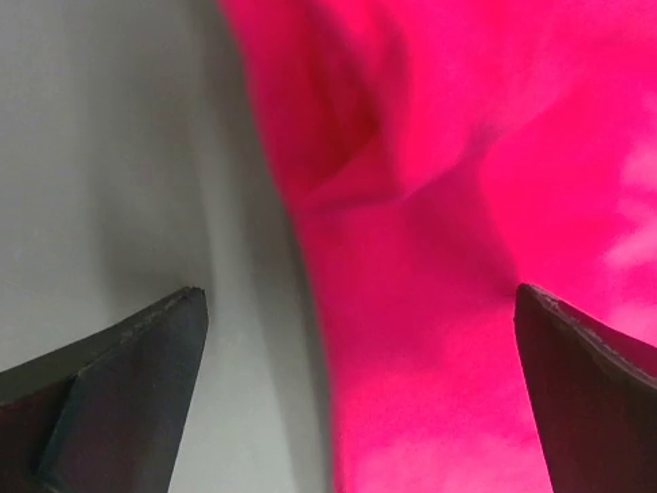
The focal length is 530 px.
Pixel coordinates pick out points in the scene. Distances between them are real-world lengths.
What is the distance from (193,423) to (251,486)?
0.034 meters

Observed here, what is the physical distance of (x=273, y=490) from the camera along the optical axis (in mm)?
182

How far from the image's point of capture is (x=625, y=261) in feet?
0.496

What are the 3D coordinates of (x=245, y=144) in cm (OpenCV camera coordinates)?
(-2.2, -2.7, 14.3)

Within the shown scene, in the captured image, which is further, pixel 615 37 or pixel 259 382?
pixel 259 382

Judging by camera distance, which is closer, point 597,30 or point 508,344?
point 597,30

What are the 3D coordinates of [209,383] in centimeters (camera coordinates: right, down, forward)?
(-3.6, 4.1, 16.2)

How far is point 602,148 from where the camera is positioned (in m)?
0.135

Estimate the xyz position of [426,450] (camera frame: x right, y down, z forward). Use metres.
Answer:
(0.029, 0.059, 0.155)

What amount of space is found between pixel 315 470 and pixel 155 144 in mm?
121

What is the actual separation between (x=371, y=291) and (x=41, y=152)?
0.287 ft

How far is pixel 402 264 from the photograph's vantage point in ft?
0.452

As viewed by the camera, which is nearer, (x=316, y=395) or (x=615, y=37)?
(x=615, y=37)

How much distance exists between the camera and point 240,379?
6.49 inches

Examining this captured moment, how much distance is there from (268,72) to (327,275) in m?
0.051

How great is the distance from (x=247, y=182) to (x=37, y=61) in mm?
56

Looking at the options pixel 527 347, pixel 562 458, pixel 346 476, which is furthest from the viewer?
pixel 346 476

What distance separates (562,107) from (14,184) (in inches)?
5.32

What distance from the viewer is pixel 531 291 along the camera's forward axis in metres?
0.135

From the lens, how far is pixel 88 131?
5.14 inches

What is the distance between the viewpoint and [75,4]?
12.1 cm

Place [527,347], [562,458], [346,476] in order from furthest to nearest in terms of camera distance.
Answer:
[346,476] > [527,347] > [562,458]

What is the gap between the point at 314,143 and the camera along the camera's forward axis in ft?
0.393
